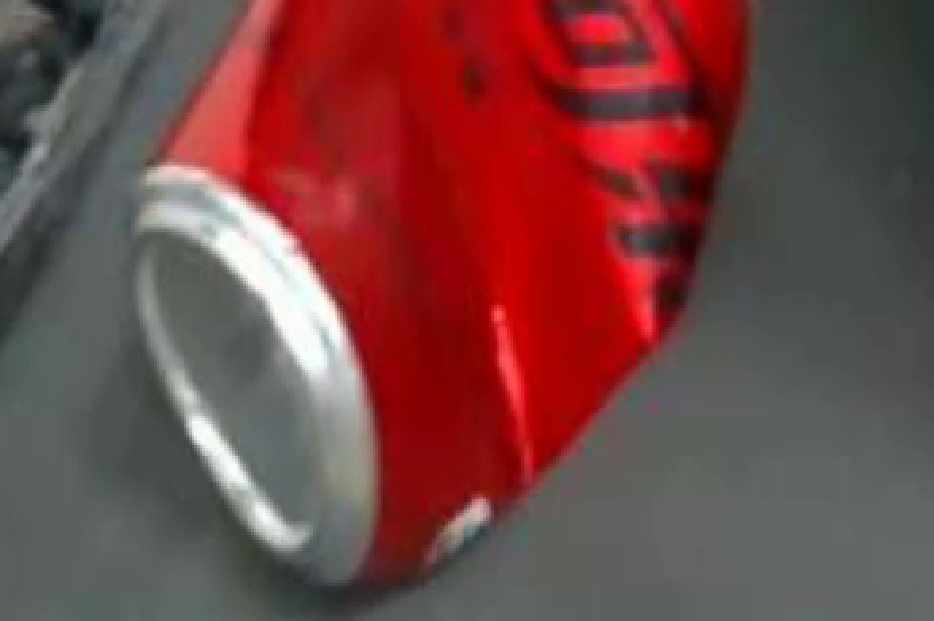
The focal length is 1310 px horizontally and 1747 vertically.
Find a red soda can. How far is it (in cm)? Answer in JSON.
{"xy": [430, 184], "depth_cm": 21.4}
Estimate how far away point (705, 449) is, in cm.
23.6
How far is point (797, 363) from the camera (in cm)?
25.2
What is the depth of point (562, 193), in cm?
24.0
